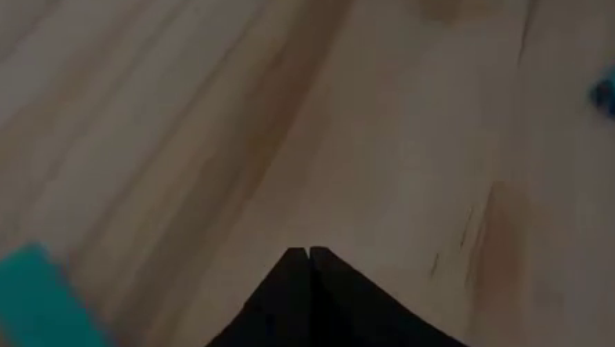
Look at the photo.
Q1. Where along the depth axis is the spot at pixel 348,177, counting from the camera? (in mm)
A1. 227mm

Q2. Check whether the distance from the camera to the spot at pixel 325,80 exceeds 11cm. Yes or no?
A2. Yes

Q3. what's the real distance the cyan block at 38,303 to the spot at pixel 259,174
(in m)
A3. 0.108m

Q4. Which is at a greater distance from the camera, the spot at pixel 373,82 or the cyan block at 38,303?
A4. The spot at pixel 373,82

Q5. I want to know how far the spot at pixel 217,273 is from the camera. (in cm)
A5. 18.5cm

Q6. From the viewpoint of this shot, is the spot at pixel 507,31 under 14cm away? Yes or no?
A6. No

